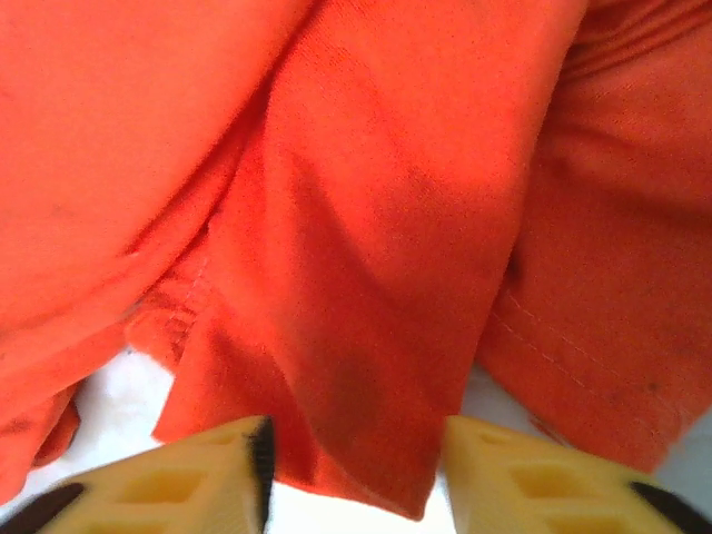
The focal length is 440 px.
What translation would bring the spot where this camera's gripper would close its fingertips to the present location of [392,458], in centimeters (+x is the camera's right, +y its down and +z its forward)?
(0.7, 0.6, 0.3)

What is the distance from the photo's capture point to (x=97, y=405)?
161mm

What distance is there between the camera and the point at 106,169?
0.104 meters

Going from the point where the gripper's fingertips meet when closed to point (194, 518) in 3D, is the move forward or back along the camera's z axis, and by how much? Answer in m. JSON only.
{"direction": "back", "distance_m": 0.037}

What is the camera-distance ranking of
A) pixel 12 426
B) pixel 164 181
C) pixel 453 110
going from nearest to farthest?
pixel 453 110 → pixel 164 181 → pixel 12 426

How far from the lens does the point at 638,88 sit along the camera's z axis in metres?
0.090

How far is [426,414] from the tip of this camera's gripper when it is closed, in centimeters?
1.6

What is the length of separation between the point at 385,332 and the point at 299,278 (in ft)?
0.073

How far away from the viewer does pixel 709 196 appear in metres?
0.086

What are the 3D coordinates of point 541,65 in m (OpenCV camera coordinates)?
(0.032, -0.036, 0.076)

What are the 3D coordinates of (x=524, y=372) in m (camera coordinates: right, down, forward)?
(0.038, 0.023, 0.098)

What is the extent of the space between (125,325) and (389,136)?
98 millimetres

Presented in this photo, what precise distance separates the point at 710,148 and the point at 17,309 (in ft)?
0.585

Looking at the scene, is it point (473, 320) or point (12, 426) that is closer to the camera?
point (473, 320)

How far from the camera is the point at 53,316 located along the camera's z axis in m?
0.128

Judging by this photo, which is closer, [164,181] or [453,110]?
[453,110]

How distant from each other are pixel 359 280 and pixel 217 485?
4.9 centimetres

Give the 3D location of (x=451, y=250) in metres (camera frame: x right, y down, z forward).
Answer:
(0.019, -0.004, 0.090)

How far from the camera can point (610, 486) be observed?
0.204 feet

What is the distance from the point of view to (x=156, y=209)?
109 mm

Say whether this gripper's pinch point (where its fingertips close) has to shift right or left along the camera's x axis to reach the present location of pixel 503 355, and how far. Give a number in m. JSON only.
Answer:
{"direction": "right", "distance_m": 0.033}

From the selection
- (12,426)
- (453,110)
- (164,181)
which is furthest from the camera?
(12,426)

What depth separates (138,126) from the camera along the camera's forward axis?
97 millimetres

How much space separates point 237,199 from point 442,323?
5.7 centimetres

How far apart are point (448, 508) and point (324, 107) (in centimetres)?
9.8

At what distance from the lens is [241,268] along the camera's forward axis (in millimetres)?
102
